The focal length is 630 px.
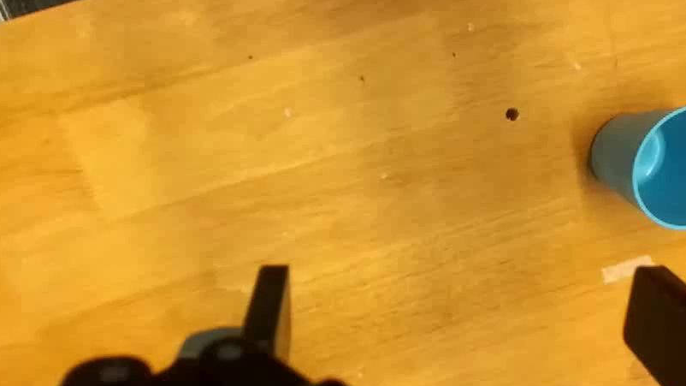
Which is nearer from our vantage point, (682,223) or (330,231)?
(682,223)

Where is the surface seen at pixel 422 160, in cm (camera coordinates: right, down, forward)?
(5.8, -2.3, 45.8)

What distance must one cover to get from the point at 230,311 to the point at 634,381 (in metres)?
0.33

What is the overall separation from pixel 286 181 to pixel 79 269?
16.5cm

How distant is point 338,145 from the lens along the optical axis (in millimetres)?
454

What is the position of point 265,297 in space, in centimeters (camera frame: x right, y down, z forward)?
(-1.7, 2.3, 13.5)

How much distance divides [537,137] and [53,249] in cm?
36.1

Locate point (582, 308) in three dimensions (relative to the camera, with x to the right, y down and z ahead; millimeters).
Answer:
(187, 90, 483)

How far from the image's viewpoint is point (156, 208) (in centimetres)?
45.5

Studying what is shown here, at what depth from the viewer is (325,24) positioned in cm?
44.1

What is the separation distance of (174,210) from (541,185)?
270 millimetres

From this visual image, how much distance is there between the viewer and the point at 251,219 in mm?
459

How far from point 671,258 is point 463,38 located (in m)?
0.23

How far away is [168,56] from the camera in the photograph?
0.44 m

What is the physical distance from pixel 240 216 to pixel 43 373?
0.19 meters

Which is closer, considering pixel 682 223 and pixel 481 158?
pixel 682 223

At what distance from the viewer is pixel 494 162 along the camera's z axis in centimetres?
46.1

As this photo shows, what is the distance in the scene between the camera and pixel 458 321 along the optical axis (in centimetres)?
48.0

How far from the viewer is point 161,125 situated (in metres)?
0.45

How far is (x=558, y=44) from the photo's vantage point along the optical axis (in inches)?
17.74

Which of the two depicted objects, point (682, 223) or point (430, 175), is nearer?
point (682, 223)
